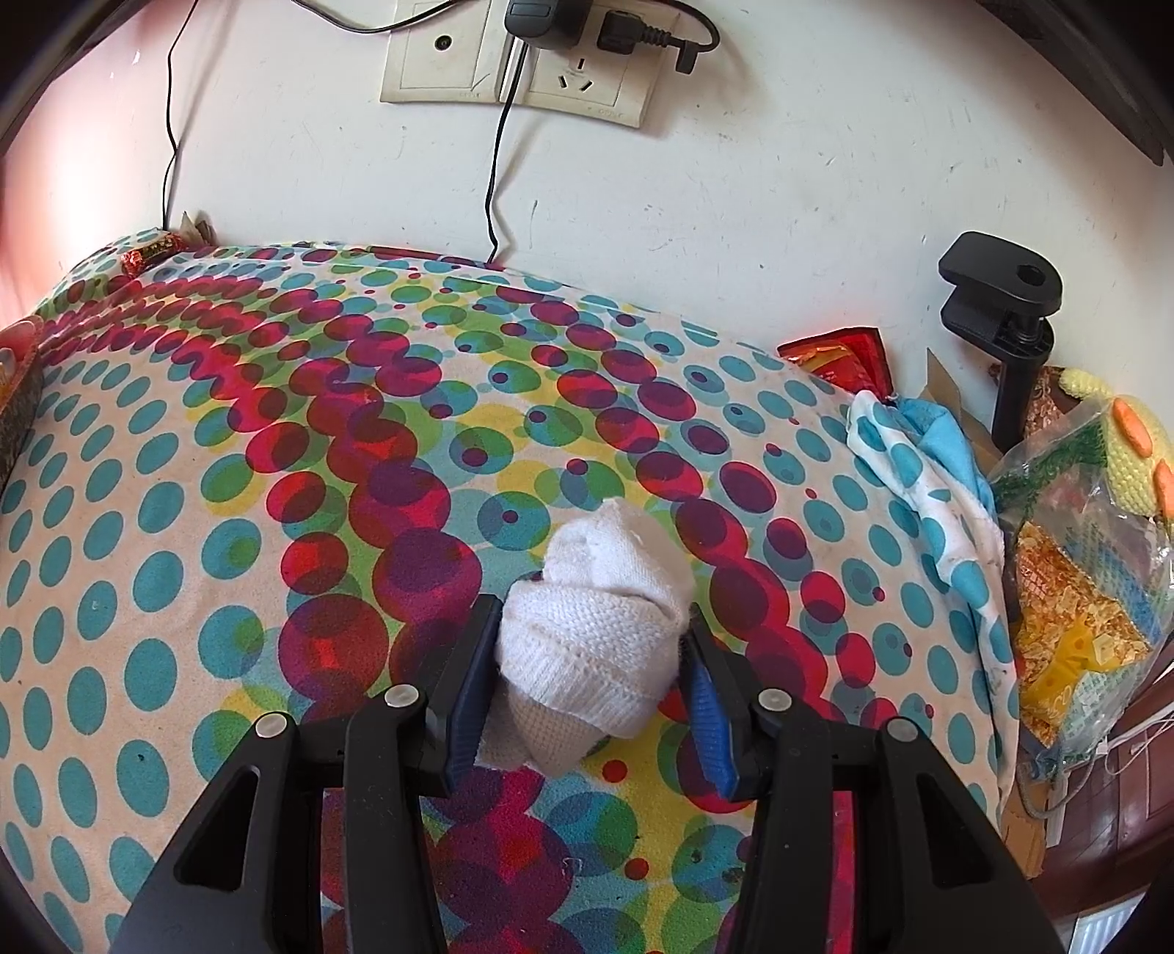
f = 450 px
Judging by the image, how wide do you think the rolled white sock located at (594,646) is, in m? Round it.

0.04 meters.

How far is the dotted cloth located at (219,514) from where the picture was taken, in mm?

122 millimeters.

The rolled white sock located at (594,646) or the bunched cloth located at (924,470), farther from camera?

The bunched cloth.

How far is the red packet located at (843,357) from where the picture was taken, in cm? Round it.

25 centimeters.

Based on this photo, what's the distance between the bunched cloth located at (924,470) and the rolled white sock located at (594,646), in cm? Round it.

20 centimeters.

